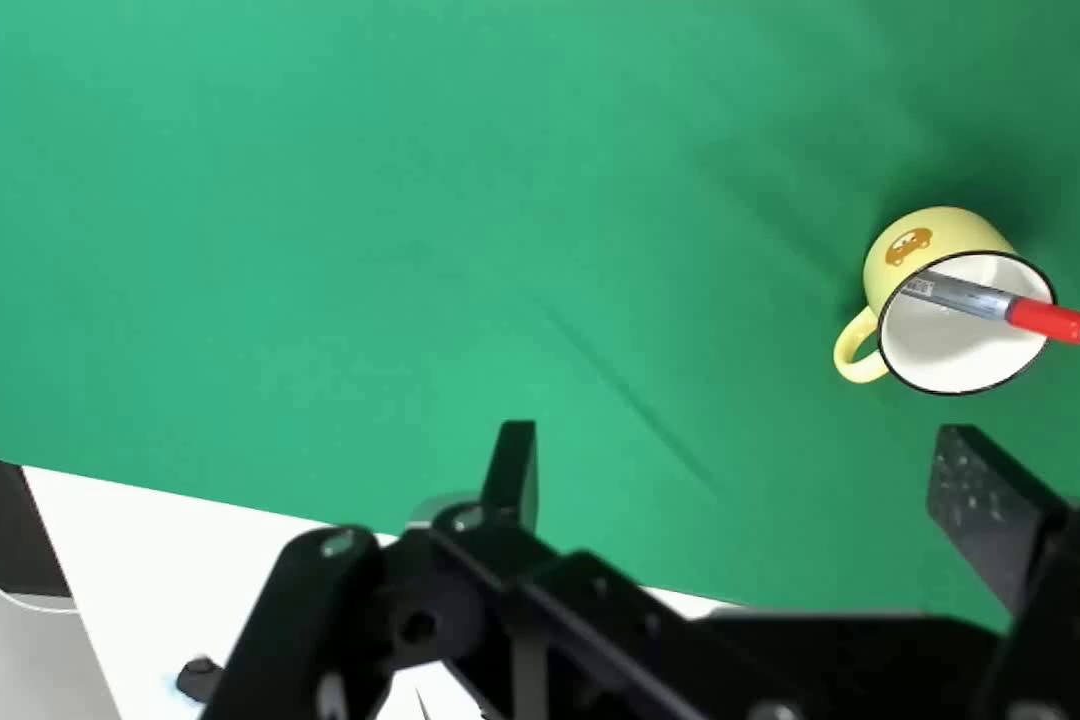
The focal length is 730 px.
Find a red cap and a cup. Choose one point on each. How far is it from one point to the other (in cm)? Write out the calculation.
Red cap: pixel (1061, 323), depth: about 39.5 cm
Cup: pixel (954, 353), depth: about 46.2 cm
Offset across the image: about 2.9 cm
Depth offset = 46.2 - 39.5 = 6.7 cm
Straight-line distance = sqrt(offset across the image^2 + depth offset^2) = sqrt(2.9^2 + 6.7^2) = 7.3 cm
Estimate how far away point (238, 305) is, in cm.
58.0
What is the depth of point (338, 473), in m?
0.672
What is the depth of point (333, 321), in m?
0.578
